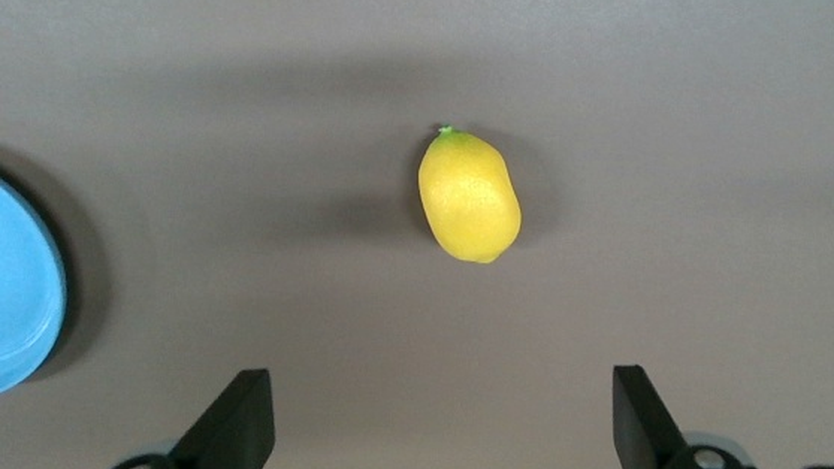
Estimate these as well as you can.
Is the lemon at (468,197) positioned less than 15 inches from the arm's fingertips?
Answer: yes
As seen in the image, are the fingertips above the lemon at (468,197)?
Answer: no
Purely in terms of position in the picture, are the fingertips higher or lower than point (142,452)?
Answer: higher
